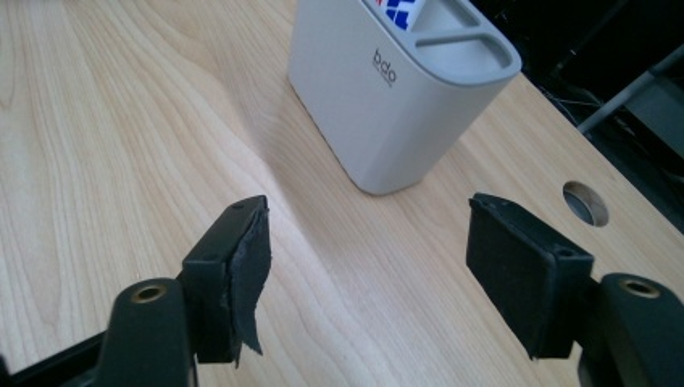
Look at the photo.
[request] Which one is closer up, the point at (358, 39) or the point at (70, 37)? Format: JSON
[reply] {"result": "point at (358, 39)"}
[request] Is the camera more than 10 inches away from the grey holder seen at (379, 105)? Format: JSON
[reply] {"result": false}
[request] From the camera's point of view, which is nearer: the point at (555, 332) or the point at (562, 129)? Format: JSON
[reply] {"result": "point at (555, 332)"}
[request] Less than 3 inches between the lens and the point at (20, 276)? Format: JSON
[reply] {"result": false}
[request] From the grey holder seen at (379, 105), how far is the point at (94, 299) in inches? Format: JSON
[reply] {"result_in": 7.1}
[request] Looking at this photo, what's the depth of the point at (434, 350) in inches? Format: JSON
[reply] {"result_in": 8.3}
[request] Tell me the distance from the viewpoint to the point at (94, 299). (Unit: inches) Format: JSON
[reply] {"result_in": 6.9}
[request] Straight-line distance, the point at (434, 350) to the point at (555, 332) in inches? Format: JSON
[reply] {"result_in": 6.2}
